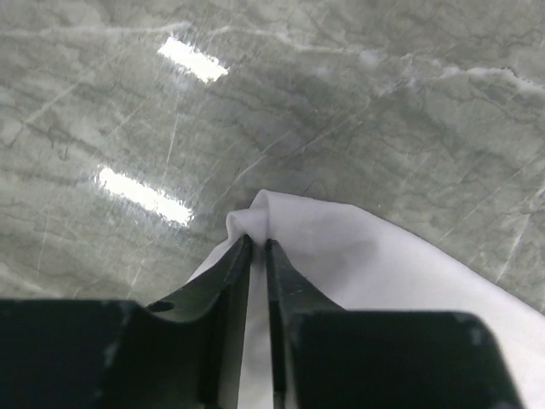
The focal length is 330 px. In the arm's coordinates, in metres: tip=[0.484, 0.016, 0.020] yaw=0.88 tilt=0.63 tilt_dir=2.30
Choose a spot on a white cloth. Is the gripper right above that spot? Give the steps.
White cloth: pixel (366, 263)
Going straight down, the gripper lands at: (257, 242)
Error right in the picture ≈ 0.053 m
Error up in the picture ≈ -0.012 m
Picture right, in the arm's axes = (cos(yaw), sin(yaw)) = (cos(0.88), sin(0.88)) = (0.637, 0.771)
Picture up, in the arm's axes = (-sin(yaw), cos(yaw)) = (-0.771, 0.637)
Move = error right · picture right + error up · picture up = 0.053 · (0.637, 0.771) + (-0.012) · (-0.771, 0.637) = (0.043, 0.033) m
Goal = tip + move = (0.484, 0.016) + (0.043, 0.033) = (0.527, 0.049) m
Length of the move = √(0.043² + 0.033²) = 0.054 m
Lined up (within 0.02 m)? 0.054 ≥ 0.02, so no
